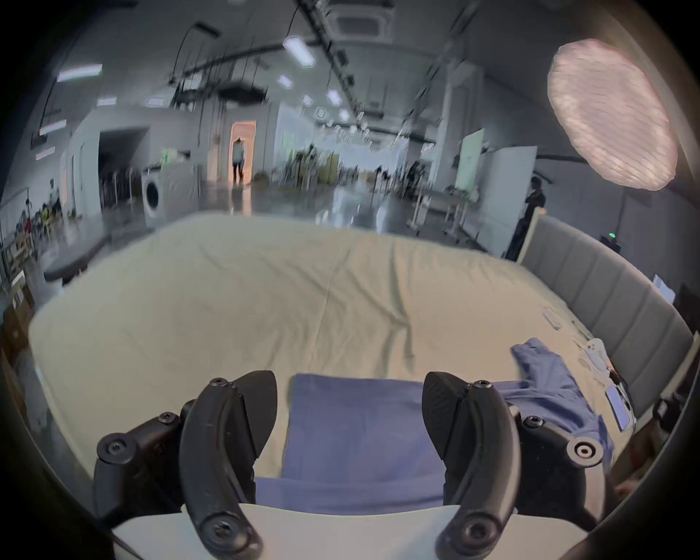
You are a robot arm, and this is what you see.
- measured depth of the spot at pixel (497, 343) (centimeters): 41
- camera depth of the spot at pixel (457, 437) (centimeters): 6
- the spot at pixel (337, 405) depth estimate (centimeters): 25
